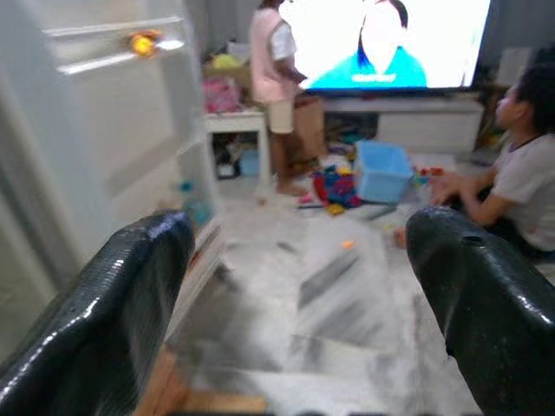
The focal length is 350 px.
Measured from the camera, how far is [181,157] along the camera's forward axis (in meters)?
0.855

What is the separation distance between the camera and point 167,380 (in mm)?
798

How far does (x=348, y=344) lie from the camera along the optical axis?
101.2cm

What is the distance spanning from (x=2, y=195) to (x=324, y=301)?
92.2 cm

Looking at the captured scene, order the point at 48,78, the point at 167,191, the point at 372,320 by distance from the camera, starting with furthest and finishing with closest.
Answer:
1. the point at 372,320
2. the point at 167,191
3. the point at 48,78

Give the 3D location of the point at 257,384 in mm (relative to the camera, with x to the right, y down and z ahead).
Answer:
(-64, 460, 919)

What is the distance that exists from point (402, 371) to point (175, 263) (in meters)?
1.007

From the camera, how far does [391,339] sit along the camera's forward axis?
40.25 inches

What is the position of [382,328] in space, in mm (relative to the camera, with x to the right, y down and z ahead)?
(303, 360, 1057)

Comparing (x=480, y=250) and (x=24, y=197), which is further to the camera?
(x=24, y=197)

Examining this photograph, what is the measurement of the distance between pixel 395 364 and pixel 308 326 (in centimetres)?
26.7

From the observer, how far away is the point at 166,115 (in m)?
0.792

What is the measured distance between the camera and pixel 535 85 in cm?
108.5

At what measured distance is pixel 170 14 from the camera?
0.742 m

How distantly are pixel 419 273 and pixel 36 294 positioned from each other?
1.981 ft

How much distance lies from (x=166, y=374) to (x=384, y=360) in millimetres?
567

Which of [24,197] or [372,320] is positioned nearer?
[24,197]

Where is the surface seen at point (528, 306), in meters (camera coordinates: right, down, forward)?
(0.042, 0.017, 0.060)

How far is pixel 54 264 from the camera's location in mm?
561

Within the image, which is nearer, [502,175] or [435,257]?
[435,257]

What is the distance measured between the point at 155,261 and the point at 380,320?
111.3 centimetres

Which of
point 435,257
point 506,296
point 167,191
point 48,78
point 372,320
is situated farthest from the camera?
point 372,320

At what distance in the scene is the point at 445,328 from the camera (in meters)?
0.083
